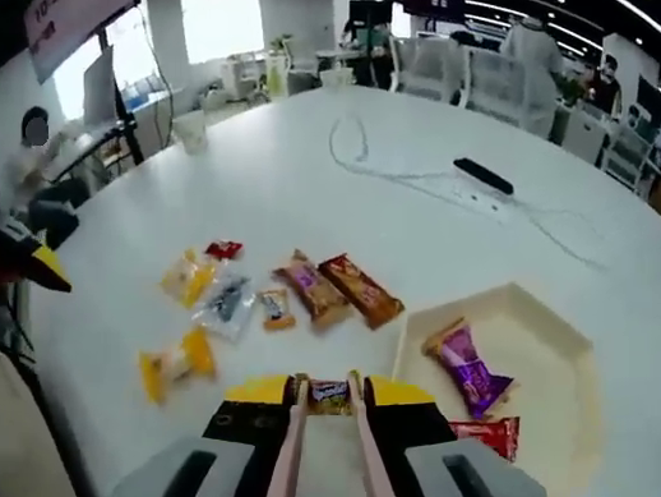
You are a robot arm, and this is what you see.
The distance from the camera to the white tabletop seen at [300, 178] comes out to 0.405 meters.
From the viewpoint of this photo, the purple packet seen at [468, 367] is 0.165 meters away.
The small wrapped candy seen at [328, 394] lies at roughly 0.121 meters from the camera.
The red packet seen at [481, 433] has a depth from the camera of 0.134 meters.
Between the spot at pixel [346, 82] and the spot at pixel [234, 286], the one lying at greater depth is the spot at pixel [346, 82].
The spot at pixel [359, 45] is more remote from the camera than the spot at pixel [102, 194] by 2.647 meters.
For the spot at pixel [423, 72] versus the spot at pixel [254, 41], closer to the camera is the spot at pixel [423, 72].
A straight line from the spot at pixel [234, 286] to the purple packet seen at [468, 367] would be 0.216 meters long.
